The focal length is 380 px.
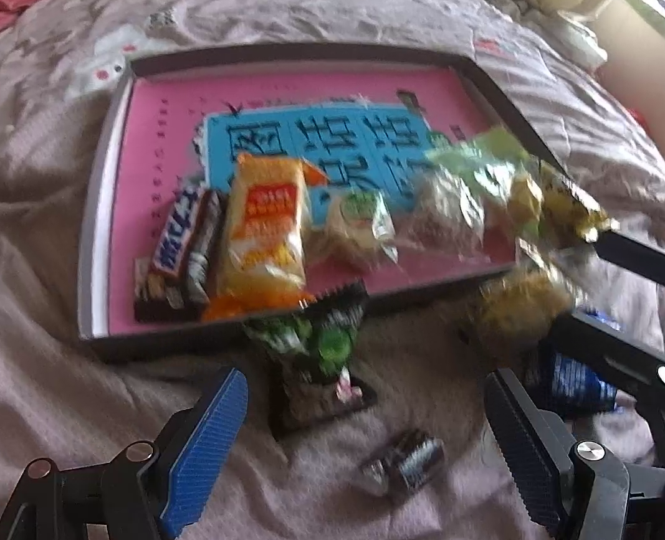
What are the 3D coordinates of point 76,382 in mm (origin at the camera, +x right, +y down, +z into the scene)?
(-110, 47, 132)

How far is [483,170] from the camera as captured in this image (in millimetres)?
207

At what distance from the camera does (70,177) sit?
18.5 centimetres

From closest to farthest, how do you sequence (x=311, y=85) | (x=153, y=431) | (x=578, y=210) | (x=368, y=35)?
(x=153, y=431), (x=578, y=210), (x=311, y=85), (x=368, y=35)

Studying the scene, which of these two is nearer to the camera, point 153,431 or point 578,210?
point 153,431

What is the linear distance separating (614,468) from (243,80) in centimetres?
31.7

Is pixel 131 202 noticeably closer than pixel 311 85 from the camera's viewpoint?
Yes

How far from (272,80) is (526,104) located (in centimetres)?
25.1

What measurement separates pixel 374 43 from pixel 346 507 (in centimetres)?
33.0

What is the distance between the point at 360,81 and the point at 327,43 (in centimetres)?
4.4

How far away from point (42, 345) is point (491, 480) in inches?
8.53

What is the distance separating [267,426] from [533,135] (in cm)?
27.2

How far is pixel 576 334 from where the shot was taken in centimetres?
11.6

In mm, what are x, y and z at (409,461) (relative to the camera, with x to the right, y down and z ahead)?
(31, 80, 144)

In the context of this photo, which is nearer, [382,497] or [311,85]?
[382,497]

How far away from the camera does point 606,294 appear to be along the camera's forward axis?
218mm

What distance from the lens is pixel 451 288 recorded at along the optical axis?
0.580ft

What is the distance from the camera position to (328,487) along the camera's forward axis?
0.477 ft

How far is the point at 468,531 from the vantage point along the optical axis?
5.56 inches

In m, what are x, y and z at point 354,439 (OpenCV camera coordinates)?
(0.009, 0.075, 0.159)

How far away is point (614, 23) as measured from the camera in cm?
111.8

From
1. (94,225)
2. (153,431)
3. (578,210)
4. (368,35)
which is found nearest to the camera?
(153,431)

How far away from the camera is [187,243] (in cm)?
17.2
